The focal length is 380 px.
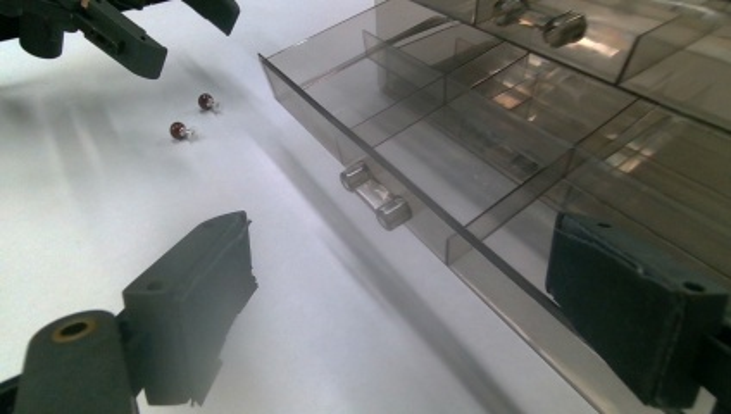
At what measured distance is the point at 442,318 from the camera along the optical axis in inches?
6.08

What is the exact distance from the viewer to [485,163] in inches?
8.38

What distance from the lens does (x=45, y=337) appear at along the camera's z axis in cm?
5.7

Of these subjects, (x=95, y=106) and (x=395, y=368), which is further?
(x=95, y=106)

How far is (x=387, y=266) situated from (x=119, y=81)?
292 millimetres

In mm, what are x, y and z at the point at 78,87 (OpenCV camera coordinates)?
(-242, -102, 314)

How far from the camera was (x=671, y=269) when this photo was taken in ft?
0.22

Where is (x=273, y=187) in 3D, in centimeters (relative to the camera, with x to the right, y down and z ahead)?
(-5.2, -1.2, 21.5)

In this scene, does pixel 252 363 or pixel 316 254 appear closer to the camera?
pixel 252 363

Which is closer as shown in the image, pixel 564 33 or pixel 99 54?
pixel 564 33

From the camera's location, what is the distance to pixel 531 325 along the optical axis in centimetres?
8.7

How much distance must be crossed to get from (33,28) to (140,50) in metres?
0.12

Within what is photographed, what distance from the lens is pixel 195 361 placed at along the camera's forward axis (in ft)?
0.22

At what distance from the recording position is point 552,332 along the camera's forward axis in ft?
0.27

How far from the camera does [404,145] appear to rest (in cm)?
23.1

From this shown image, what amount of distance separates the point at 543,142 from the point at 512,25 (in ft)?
0.17

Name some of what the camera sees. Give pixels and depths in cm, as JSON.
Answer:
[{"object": "earrings", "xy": [176, 130], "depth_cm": 24.7}, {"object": "drawer", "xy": [449, 145], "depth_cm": 22.8}]

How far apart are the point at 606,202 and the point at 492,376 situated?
0.09 m
